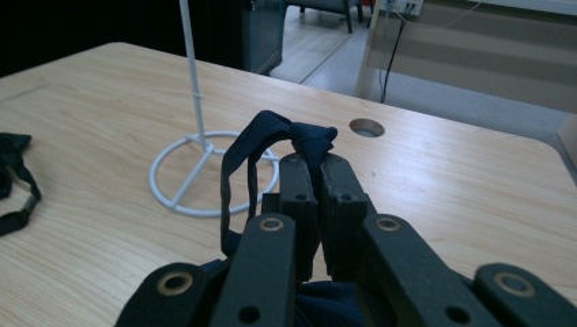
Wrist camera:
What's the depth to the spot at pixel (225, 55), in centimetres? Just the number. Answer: 146.6
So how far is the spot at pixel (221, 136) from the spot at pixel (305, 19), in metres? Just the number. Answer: 3.312
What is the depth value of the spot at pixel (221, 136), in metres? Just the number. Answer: 0.372
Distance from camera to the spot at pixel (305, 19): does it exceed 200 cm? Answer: yes
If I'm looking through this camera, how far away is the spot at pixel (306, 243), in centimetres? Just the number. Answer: 8.0
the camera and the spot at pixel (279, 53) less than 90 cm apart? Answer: no
